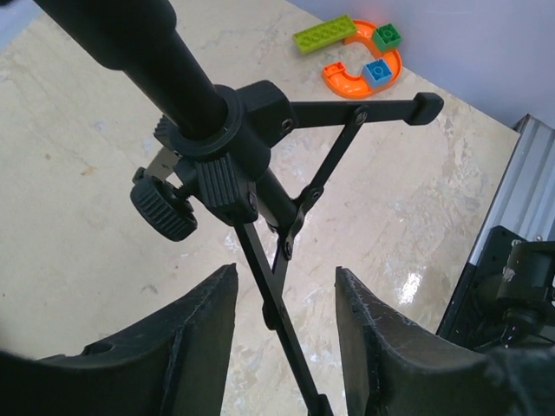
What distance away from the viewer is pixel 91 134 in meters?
0.513

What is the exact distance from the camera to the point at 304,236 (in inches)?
19.16

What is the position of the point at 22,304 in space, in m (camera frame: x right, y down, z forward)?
(-0.290, 0.111, 0.445)

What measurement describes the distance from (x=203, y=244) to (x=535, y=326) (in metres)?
0.378

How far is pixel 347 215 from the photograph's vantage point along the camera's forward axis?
0.499 metres

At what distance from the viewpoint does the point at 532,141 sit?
54.8 cm

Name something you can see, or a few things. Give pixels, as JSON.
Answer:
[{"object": "tripod leg", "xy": [272, 304]}]

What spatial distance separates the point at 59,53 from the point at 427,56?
545mm

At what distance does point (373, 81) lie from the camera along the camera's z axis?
20.80 inches

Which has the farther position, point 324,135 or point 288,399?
point 324,135

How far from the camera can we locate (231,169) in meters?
0.098

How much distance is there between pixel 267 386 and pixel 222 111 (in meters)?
0.407

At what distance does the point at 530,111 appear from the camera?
550 mm

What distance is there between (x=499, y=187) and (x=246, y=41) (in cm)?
43.8

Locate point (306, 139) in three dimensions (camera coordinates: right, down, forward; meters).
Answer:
(0.042, -0.096, 0.529)

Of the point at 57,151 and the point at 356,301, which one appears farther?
the point at 57,151

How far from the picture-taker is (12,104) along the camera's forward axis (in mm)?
519

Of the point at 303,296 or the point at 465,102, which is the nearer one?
the point at 303,296
